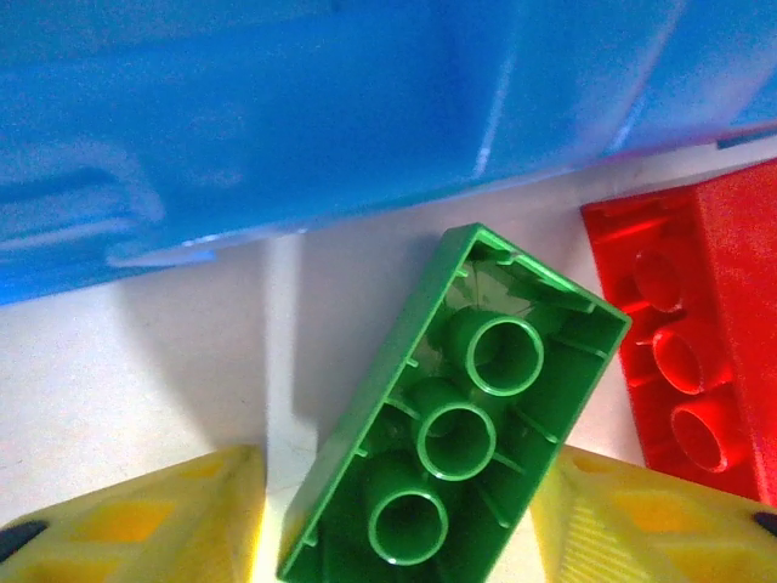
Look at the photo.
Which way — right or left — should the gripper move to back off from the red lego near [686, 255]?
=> left
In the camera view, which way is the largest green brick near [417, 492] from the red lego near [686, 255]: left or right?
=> left
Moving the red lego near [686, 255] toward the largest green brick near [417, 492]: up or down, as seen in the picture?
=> down
